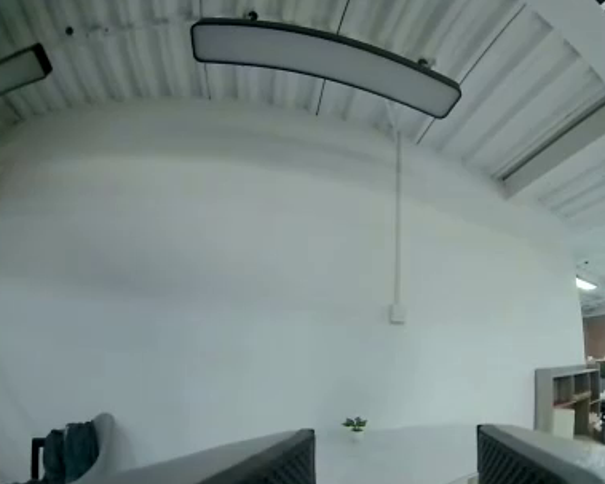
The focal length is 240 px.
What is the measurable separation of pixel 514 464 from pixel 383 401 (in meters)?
1.141

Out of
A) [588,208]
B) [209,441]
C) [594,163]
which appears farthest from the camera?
[588,208]

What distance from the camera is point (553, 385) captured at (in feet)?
2.531

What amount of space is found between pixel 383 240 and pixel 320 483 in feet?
3.714

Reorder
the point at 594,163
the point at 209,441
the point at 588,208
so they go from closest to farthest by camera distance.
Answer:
the point at 209,441, the point at 594,163, the point at 588,208

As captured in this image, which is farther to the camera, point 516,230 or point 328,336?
point 516,230

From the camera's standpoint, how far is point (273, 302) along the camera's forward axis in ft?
3.599

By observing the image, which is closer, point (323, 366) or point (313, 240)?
point (323, 366)

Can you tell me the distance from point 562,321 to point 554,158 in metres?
1.364

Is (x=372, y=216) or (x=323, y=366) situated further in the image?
(x=372, y=216)

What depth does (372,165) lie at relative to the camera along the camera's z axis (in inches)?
58.43

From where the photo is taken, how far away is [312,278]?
3.784 ft

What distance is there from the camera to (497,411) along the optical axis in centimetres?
84.8

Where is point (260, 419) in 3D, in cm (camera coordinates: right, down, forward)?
(-22.9, 72.2, 88.0)

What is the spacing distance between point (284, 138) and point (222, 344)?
3.858 feet

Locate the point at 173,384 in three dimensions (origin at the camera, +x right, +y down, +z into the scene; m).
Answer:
(-0.597, 0.556, 0.934)

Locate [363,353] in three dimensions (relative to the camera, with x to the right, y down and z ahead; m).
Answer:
(0.260, 0.515, 1.006)

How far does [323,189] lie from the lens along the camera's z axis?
1.373 meters

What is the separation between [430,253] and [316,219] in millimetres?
671

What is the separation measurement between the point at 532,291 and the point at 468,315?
75.1 centimetres

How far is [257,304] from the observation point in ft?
3.580

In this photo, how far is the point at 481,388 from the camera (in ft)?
3.004

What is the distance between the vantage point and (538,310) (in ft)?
3.777
